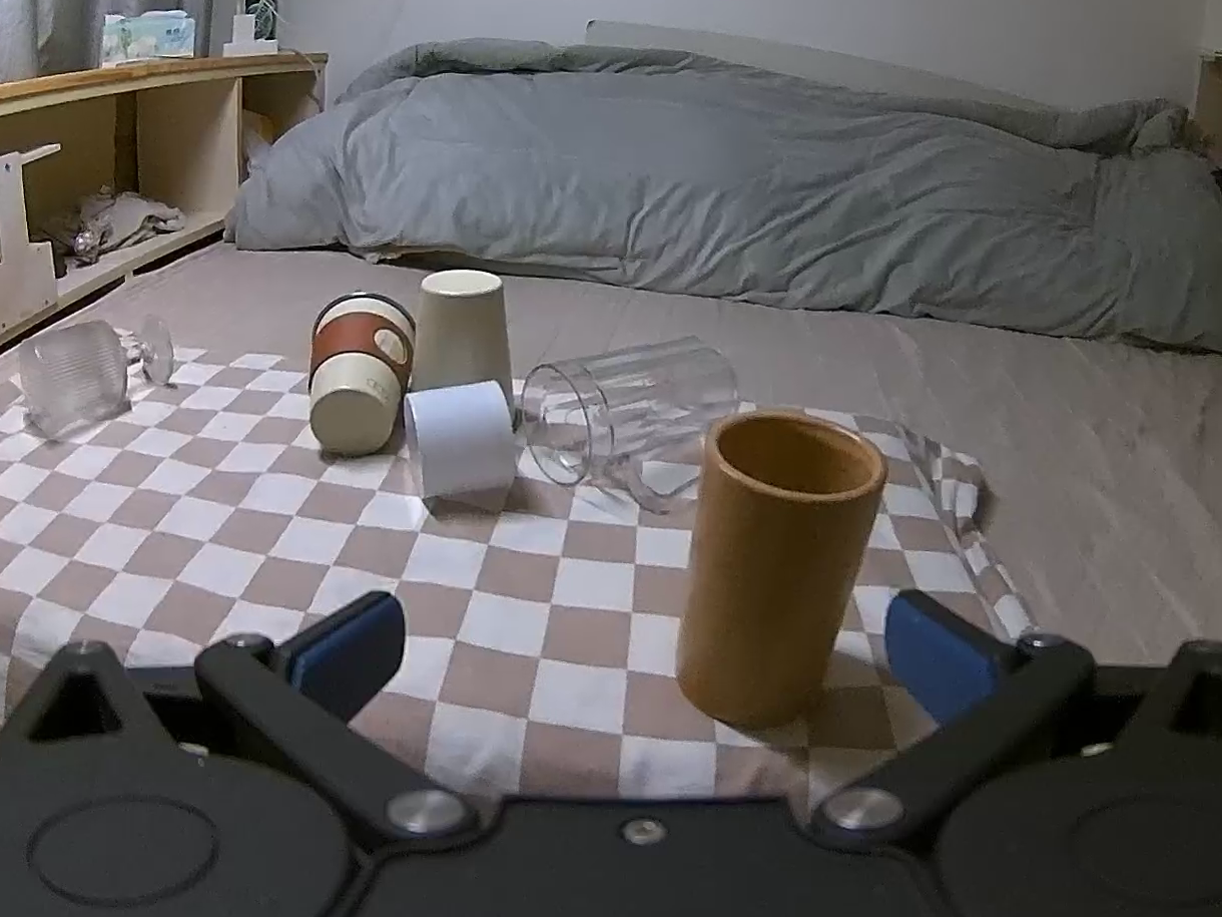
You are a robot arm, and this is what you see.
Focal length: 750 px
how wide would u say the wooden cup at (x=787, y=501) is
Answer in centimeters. Around 6.4 centimeters across.
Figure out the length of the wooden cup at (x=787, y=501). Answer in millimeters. Around 133 millimeters, longest side.
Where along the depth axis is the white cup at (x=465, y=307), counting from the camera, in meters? The depth is 0.465 meters.
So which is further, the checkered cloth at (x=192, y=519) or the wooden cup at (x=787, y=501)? Probably the checkered cloth.
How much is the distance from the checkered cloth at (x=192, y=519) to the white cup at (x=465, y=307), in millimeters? It's about 217 millimeters.
